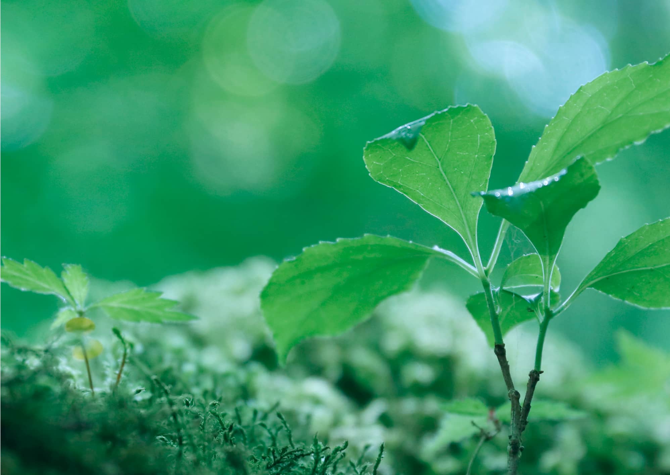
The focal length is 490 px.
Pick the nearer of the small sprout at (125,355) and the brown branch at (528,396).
The brown branch
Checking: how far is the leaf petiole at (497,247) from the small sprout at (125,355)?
9.9 cm
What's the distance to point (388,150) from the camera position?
11.0 cm
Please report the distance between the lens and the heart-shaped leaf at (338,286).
12.0 cm
